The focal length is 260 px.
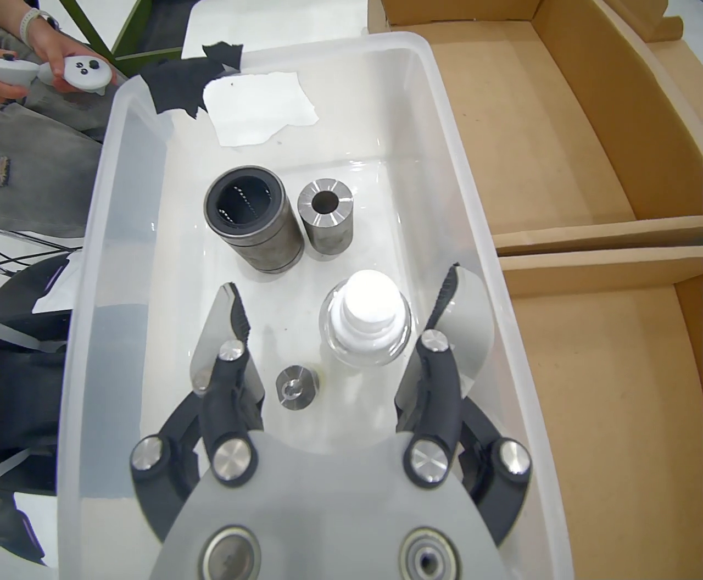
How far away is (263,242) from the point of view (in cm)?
16.4

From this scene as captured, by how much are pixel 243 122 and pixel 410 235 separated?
0.507ft

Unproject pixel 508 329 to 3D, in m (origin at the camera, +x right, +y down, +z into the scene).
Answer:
(0.068, 0.021, 0.104)

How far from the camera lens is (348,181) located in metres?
0.240

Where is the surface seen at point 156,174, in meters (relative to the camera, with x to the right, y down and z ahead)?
(-0.134, -0.076, 0.186)

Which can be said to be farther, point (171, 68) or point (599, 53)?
point (599, 53)

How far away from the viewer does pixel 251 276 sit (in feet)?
0.718

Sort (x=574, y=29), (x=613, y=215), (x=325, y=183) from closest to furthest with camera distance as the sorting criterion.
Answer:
(x=325, y=183) → (x=613, y=215) → (x=574, y=29)

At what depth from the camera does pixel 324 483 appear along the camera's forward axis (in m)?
0.054

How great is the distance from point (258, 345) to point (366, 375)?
0.085m

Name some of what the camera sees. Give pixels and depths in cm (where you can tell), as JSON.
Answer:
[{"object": "clear plastic bin", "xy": [472, 219]}, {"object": "big dark bearing sleeve", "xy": [252, 222]}, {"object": "torn white label", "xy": [258, 112], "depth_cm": 18.7}, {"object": "bore", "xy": [325, 201], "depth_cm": 18.4}, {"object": "white capped bottle", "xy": [365, 318]}]

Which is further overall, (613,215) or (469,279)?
(613,215)

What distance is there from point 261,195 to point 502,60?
0.309 metres

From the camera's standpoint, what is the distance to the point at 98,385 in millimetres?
117

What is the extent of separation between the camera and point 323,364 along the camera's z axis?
0.645 ft

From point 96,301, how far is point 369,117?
211 millimetres

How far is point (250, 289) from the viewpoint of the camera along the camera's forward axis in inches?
8.49

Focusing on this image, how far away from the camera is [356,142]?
0.224 metres
